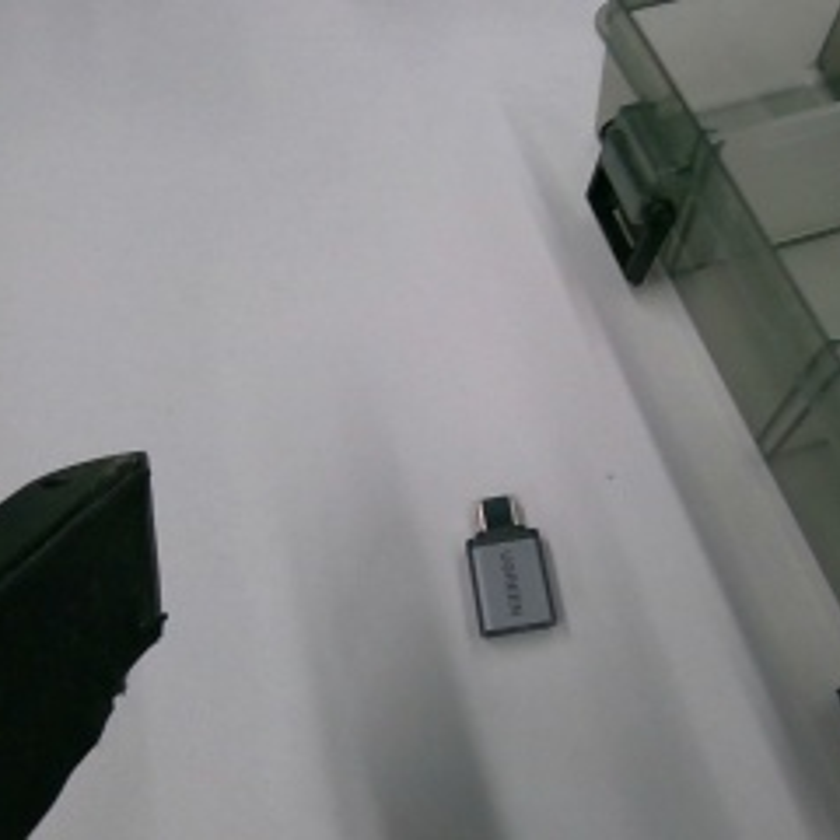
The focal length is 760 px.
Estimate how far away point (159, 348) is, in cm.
17.8
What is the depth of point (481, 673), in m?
0.14
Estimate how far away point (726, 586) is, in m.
0.15
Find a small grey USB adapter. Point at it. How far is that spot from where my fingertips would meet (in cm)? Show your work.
Where the fingertips would meet: pixel (510, 478), depth ≈ 11.2 cm
Small grey USB adapter: pixel (505, 551), depth ≈ 14.5 cm
Ahead = object depth - fingertip depth = 14.5 - 11.2 = 3.3 cm
Right of the fingertips ≈ 0.2 cm
Down from the fingertips ≈ 1.6 cm
Total distance = sqrt(ahead^2 + right^2 + down^2) = sqrt(3.3^2 + 0.2^2 + 1.6^2) = 3.7 cm
